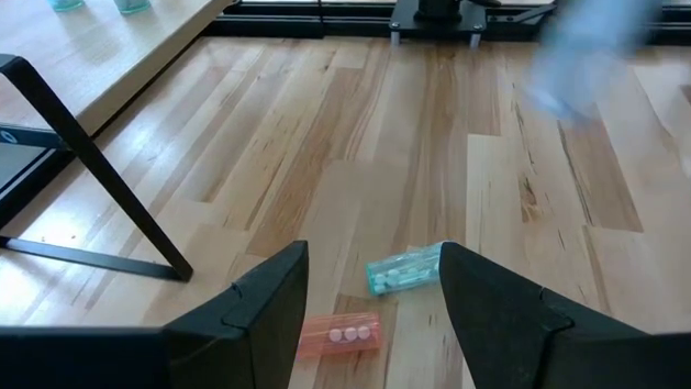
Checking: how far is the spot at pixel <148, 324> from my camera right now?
24.9 cm

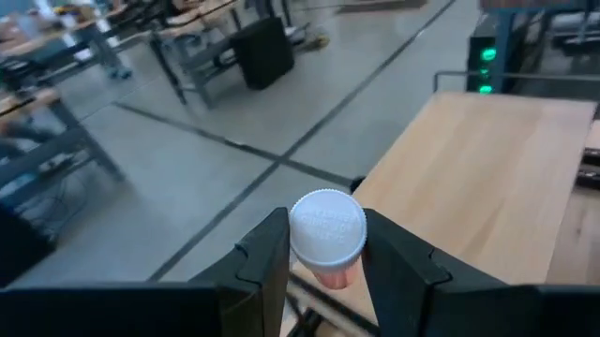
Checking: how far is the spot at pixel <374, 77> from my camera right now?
268.2 cm

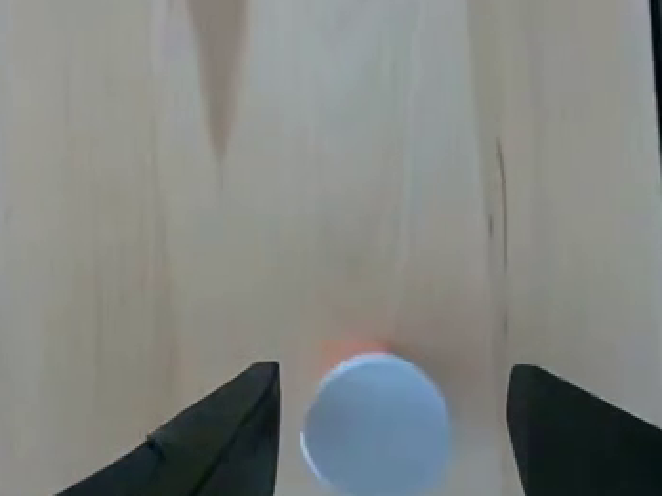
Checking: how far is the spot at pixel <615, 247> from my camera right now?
17.5 cm

